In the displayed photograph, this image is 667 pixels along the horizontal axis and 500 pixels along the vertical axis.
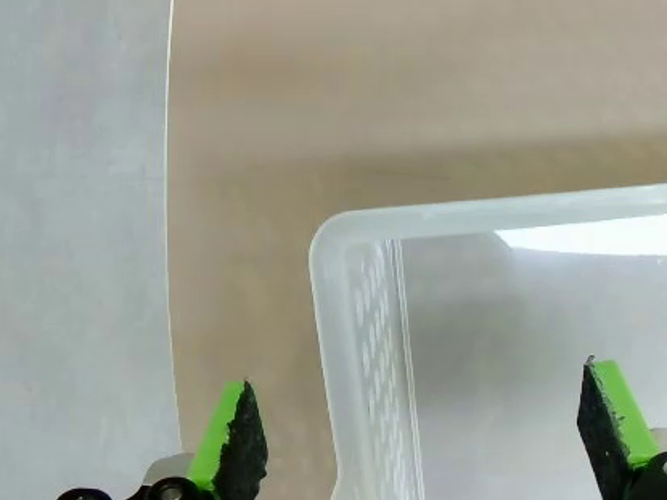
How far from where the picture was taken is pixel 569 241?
176mm

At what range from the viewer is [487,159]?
0.577 feet

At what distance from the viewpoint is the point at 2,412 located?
1219 mm

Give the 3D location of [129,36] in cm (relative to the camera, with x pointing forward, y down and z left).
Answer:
(103.1, -40.4, 40.4)

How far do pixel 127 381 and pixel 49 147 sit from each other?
0.51 m

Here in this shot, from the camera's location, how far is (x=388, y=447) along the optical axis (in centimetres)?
19.1

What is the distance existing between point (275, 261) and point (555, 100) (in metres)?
0.10

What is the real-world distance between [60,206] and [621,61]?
1150 mm

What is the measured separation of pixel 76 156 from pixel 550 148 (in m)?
1.10

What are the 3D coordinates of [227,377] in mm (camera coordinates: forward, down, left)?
(198, 44, 37)

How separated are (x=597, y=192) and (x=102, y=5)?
111.6 cm

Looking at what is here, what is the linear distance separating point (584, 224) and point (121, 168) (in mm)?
1042

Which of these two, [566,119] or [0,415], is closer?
[566,119]

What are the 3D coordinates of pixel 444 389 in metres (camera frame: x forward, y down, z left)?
(0.189, 0.047, -0.036)

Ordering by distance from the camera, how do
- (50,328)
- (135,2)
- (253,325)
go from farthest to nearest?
(50,328), (135,2), (253,325)

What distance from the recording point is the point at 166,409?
116.0cm

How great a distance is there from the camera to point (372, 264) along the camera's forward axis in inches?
7.04

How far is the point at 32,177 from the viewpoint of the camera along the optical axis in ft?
3.63

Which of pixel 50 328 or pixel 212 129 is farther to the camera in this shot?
pixel 50 328

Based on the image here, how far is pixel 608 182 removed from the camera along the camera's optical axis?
17.3 centimetres

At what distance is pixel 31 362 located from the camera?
46.53 inches

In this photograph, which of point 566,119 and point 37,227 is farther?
point 37,227

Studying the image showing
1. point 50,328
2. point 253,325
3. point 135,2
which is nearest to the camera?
point 253,325
